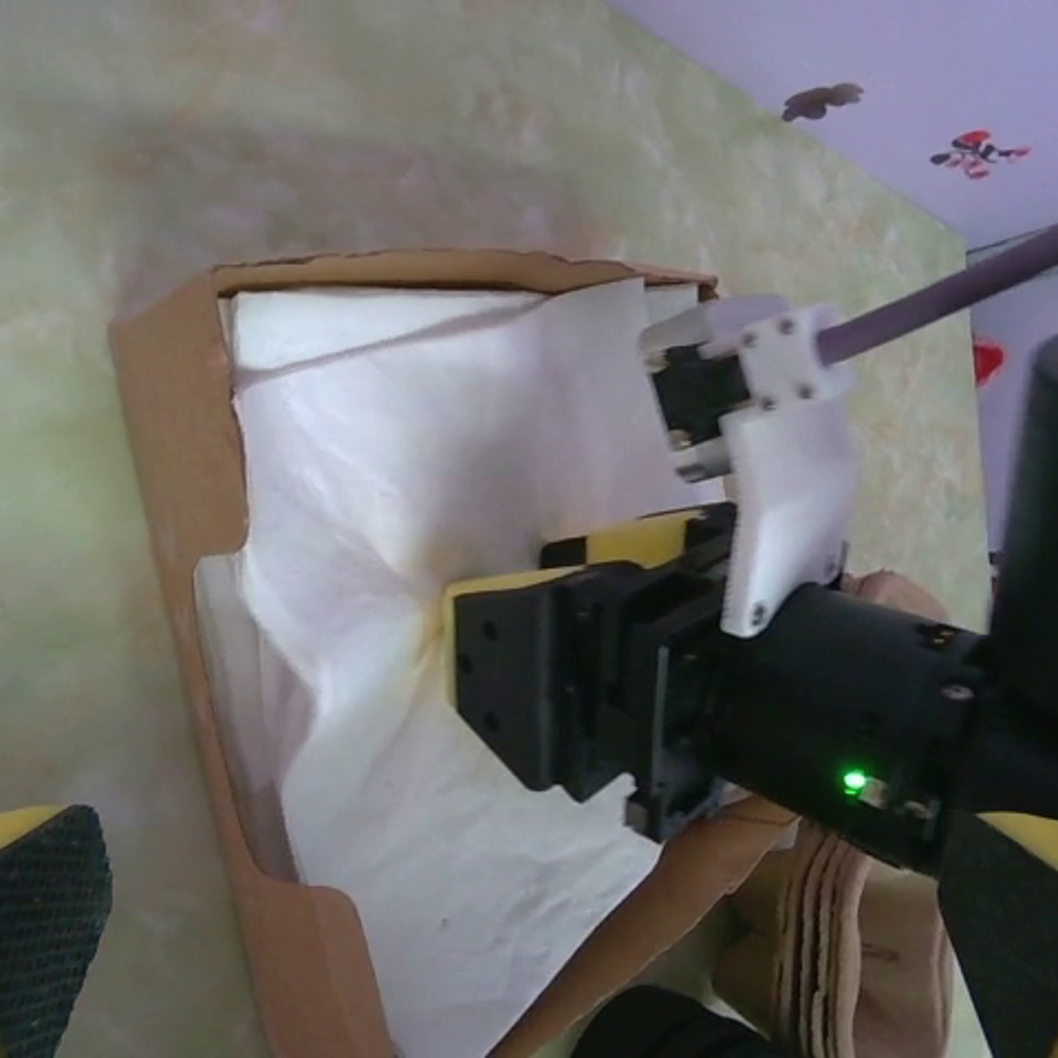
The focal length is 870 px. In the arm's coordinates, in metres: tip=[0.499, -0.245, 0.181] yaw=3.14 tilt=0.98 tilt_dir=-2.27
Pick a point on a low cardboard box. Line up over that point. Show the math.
Low cardboard box: pixel (307, 957)
Spot straight below the gripper: (71, 729)
Gap right in the image ≈ 0.046 m
Gap up in the image ≈ -0.053 m
Image right, in the arm's axes = (cos(yaw), sin(yaw)) = (cos(3.14), sin(3.14)) = (-1.000, 0.002)
Image up, in the arm's axes = (-sin(yaw), cos(yaw)) = (-0.002, -1.000)
Move = gap right × image right + gap up × image up = 0.046 × (-1.000, 0.002) + (-0.053) × (-0.002, -1.000) = (-0.046, 0.053) m
Goal = tip + move = (0.499, -0.245) + (-0.046, 0.053) = (0.453, -0.192) m
Distance to move = √((-0.046)² + 0.053²) = 0.070 m
Already lined up (within 0.02 m)? 0.070 ≥ 0.02, so no
